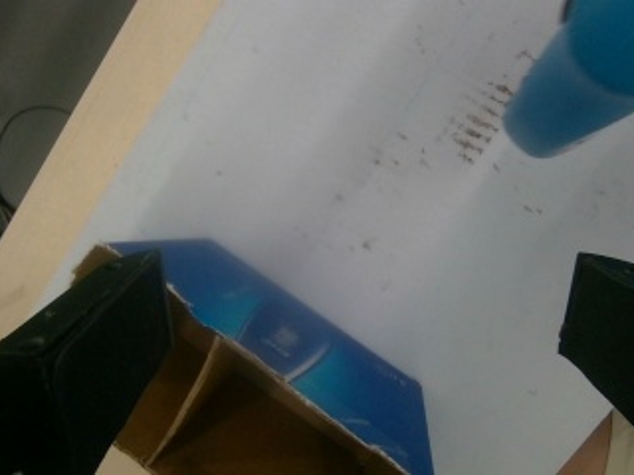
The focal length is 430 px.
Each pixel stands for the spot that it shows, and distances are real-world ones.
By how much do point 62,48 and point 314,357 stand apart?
4.356 ft

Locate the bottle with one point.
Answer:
(597, 82)

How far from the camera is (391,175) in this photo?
391 mm

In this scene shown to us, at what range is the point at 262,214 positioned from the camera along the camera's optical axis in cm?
41.4

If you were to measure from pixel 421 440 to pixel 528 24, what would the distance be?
1.142 ft

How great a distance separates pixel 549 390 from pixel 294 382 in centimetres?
26.3

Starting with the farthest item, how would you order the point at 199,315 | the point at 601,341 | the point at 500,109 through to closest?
1. the point at 500,109
2. the point at 199,315
3. the point at 601,341

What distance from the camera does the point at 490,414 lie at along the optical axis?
0.391m

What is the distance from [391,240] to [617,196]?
195 mm

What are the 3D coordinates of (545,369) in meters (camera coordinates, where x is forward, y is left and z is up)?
(0.381, -0.205, -0.118)

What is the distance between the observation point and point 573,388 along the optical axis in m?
0.379

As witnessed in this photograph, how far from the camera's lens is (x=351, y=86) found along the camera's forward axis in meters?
0.393

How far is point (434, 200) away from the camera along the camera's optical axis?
38.6 centimetres

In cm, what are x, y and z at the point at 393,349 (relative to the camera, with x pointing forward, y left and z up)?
(40.0, -7.1, -10.4)

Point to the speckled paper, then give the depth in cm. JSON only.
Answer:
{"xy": [298, 149], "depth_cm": 40.4}

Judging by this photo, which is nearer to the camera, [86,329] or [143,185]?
[86,329]

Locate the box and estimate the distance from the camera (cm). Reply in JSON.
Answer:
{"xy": [298, 379], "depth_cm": 26.2}

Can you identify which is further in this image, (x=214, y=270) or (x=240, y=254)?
(x=240, y=254)

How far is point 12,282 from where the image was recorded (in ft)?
1.541

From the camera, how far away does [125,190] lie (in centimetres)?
43.6
